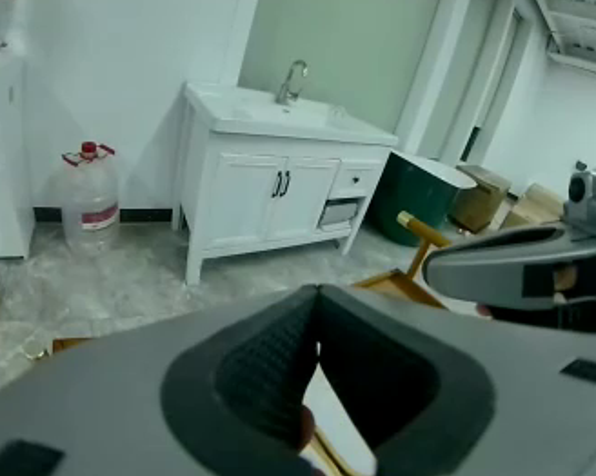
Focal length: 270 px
Input: Find the depth of the spot at pixel <133, 202>. (in m) Tell me briefly.
Output: The spot at pixel <133, 202> sits about 1.36 metres away.
Input: How far is the spot at pixel <462, 202> to the spot at pixel <133, 202> (m)? Tell me briefly.
Output: I'd say 2.51 metres.
Input: Does the spot at pixel <526, 217> lie farther from the camera than the spot at pixel <546, 180>? True or false?
Output: False
Input: For this image, determine the depth of the spot at pixel <462, 202>. (in m) Tell me briefly.
Output: 2.24 metres, roughly.
Input: What's the distance from my viewpoint to the spot at pixel <400, 177> (m)? Tell me briefly.
Output: Estimated at 1.71 metres.
